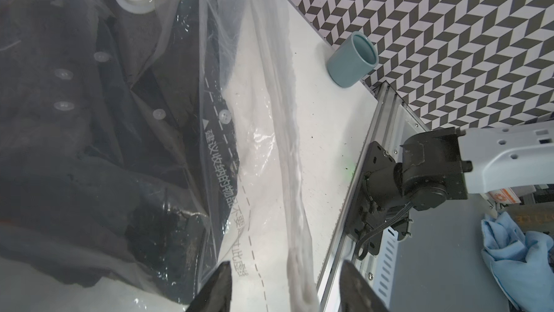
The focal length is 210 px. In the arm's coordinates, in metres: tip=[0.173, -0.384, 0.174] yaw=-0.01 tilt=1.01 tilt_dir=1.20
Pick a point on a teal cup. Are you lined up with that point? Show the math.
Teal cup: pixel (351, 61)
Where the gripper would land if it went straight down: (197, 252)
Error right in the image: about 0.230 m
Error up in the image: about 0.301 m
Image right, in the arm's axes = (cos(yaw), sin(yaw)) = (cos(-0.01), sin(-0.01)) = (1.000, -0.010)
Image up, in the arm's axes = (-sin(yaw), cos(yaw)) = (0.010, 1.000)
Move = error right * image right + error up * image up = 0.230 * (1.000, -0.010) + 0.301 * (0.010, 1.000) = (0.233, 0.299) m
Target = tip + move = (0.173, -0.384) + (0.233, 0.299) = (0.406, -0.085) m
Length of the move = sqrt(0.233^2 + 0.299^2) = 0.379 m
Lined up (within 0.02 m)? 0.379 >= 0.02, so no
